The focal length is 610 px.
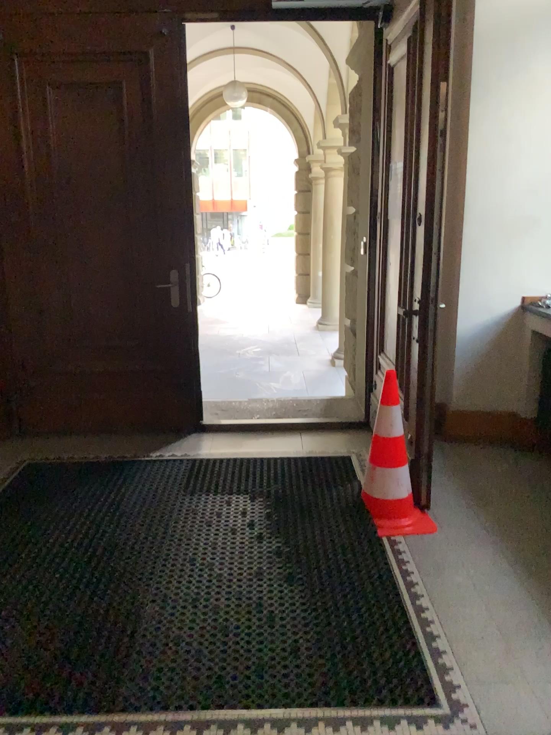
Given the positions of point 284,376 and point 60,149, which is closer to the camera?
point 60,149

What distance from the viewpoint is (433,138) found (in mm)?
2660

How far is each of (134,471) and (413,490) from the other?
1.62 m

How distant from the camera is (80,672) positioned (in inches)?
79.8

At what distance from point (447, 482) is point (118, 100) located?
301cm

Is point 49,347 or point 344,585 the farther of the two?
point 49,347

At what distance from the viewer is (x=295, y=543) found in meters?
2.81

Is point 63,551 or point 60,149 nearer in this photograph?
point 63,551

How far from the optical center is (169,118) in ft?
12.4

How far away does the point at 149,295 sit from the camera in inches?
159

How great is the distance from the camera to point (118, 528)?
2945 millimetres

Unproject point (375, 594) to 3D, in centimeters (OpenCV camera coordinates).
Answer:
(40, 92, 241)

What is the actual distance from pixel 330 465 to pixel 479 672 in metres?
1.77

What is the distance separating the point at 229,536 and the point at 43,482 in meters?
1.25

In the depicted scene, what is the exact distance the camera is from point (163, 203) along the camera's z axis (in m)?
3.89

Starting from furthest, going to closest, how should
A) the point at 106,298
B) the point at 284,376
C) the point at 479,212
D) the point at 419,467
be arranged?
the point at 284,376 > the point at 106,298 > the point at 479,212 > the point at 419,467

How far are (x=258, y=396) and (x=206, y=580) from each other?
2198 millimetres

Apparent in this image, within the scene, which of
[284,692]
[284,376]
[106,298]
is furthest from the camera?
[284,376]

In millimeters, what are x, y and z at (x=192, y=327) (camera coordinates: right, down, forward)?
(-567, -222, 4227)

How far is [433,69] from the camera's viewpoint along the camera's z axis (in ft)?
8.53

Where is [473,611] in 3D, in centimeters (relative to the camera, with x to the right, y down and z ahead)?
(74, 94, 229)

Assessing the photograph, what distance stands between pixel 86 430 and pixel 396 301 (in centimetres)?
236

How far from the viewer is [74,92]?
377 cm
